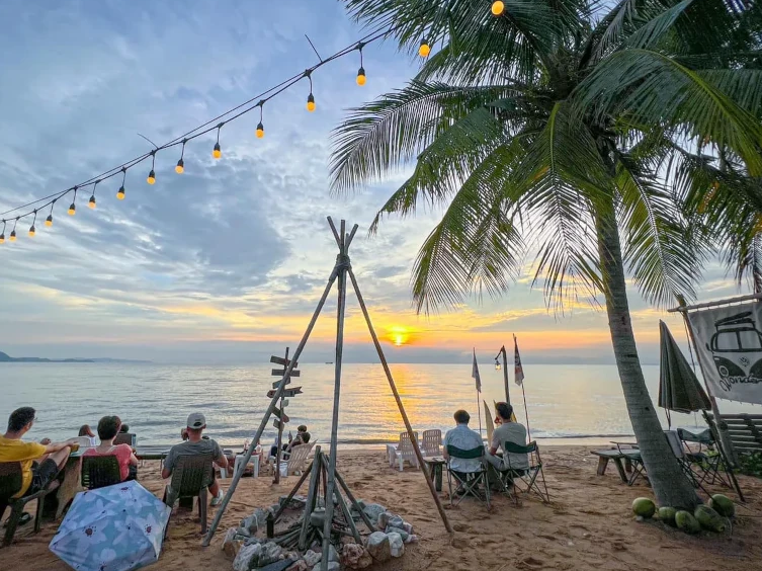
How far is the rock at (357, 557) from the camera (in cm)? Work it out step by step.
Edge pixels: (341, 556), (372, 557)
Real size ≈ 31.2 cm
Apparent size = √((372 − 341)² + (557 − 556)²) = 31 px
Focal length ≈ 370 px
Depth = focal length × real size ÷ apparent size = 370 × 31.2 ÷ 31 = 372.4 cm
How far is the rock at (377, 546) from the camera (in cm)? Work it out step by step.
Edge pixels: (379, 531), (379, 562)
Real size ≈ 31.9 cm
Apparent size = 562 − 531 = 31 px
Depth = focal length × real size ÷ apparent size = 370 × 31.9 ÷ 31 = 380.7 cm
